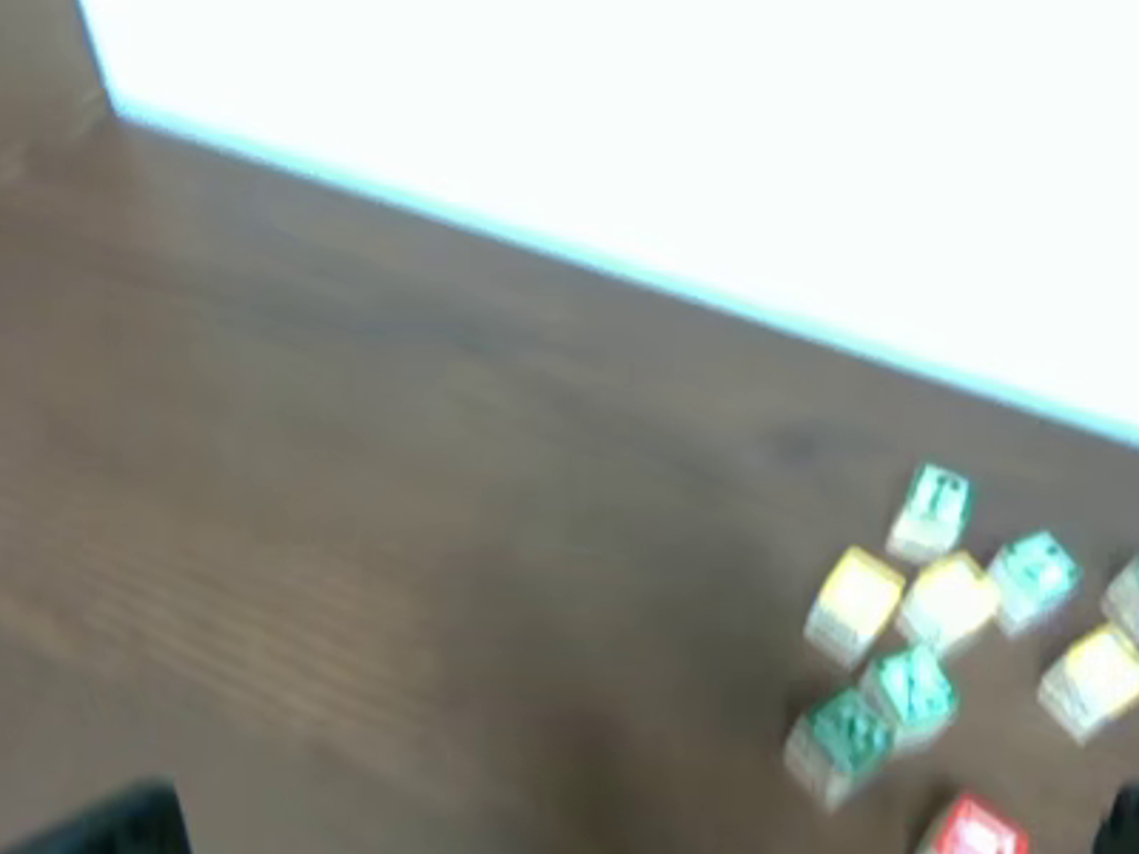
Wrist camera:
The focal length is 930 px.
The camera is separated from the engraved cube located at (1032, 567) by 44.2 cm.
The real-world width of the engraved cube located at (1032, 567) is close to 4.1 cm.
